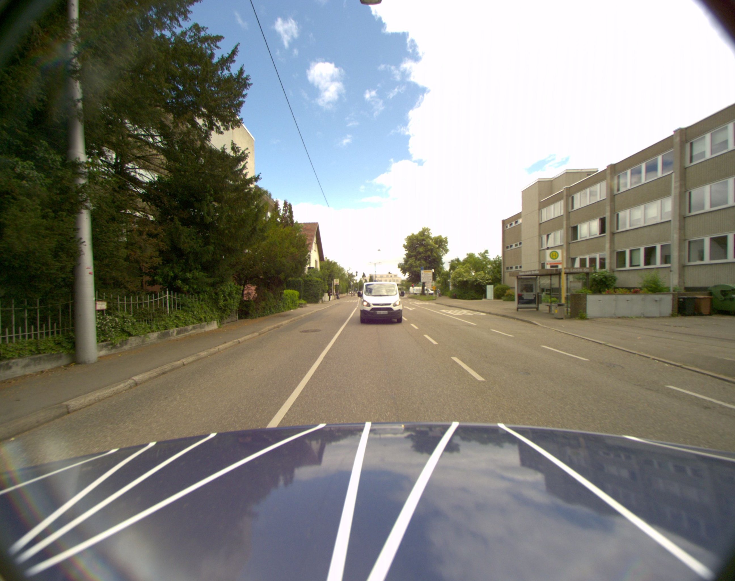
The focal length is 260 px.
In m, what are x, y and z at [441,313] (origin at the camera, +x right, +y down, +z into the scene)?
(4.71, 1.30, 16.90)

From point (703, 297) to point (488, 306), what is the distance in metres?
10.0

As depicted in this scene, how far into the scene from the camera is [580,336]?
8.54 metres

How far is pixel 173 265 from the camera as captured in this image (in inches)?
343

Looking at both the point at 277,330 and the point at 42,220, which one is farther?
the point at 277,330

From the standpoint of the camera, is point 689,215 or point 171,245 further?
point 689,215

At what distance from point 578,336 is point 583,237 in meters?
23.2

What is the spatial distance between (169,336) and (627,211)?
31.2 meters

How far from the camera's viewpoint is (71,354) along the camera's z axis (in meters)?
5.21

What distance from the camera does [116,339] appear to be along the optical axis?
6.33 metres

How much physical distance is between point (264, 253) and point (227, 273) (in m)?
1.87

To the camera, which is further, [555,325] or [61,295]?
[555,325]

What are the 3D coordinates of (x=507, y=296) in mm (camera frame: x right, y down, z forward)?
(15672, 301, 29173)

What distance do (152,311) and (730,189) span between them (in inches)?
1148

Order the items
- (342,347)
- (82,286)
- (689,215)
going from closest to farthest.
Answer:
1. (82,286)
2. (342,347)
3. (689,215)

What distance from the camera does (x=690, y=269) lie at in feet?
55.7

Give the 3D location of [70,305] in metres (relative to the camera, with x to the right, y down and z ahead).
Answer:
(-6.43, 0.25, 5.55)

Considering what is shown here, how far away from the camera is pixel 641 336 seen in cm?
804

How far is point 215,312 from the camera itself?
10.4 metres

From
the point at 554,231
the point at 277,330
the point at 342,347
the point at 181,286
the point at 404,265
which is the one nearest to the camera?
the point at 342,347

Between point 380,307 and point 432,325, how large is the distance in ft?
8.20

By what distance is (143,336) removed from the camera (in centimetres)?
703

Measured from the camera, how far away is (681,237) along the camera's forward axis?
17.3 meters
